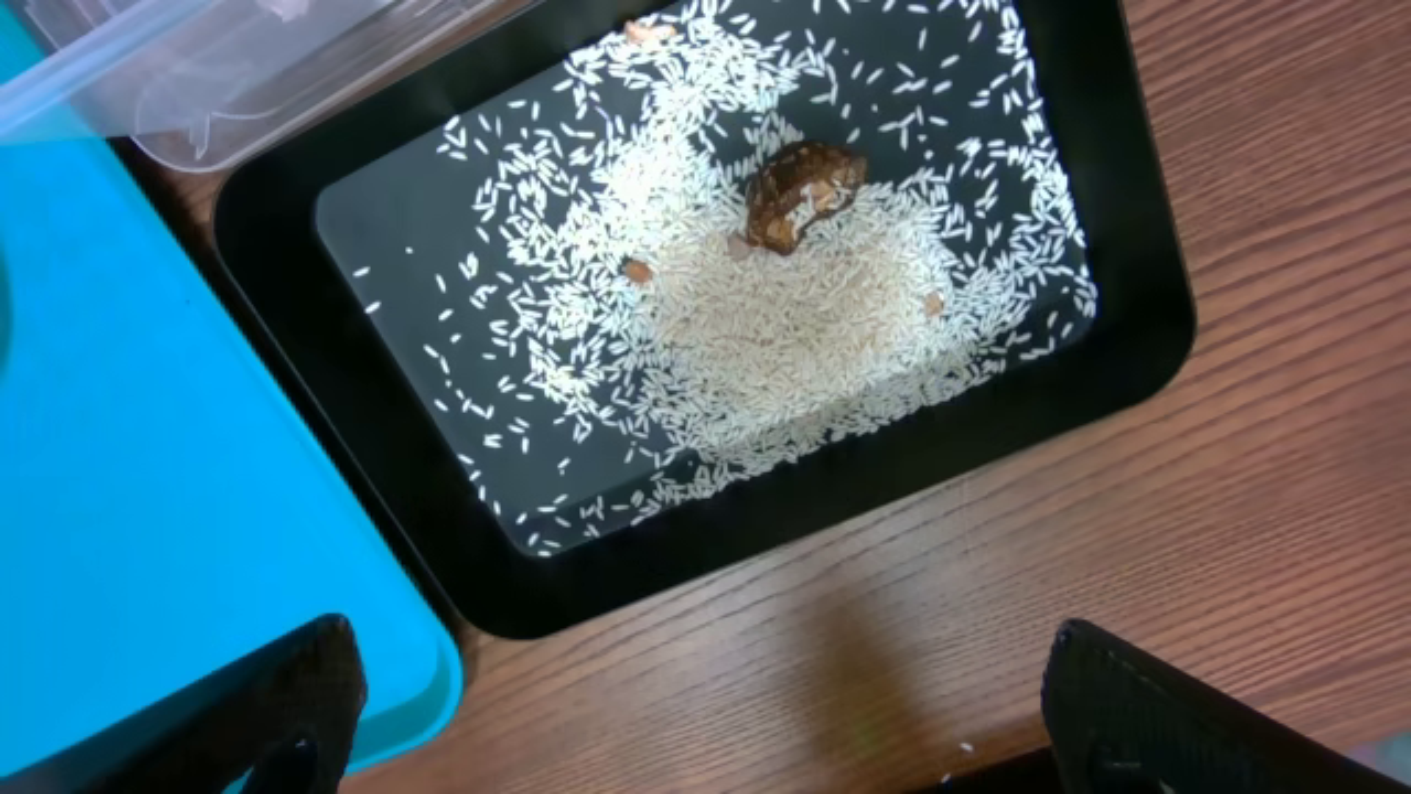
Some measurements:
Prompt: Toward which side of the frame must the black tray at (516,594) be moved to get to the brown food scrap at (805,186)? Select left or right.
(a) left
(b) right
Response: b

Prompt: Given a 0.01 m finger opening, is the brown food scrap too wide?
(a) Yes
(b) No
Response: a

Prompt: To place the black tray at (516,594) at the brown food scrap, would a person move it down or up in the picture?
(a) down
(b) up
Response: b

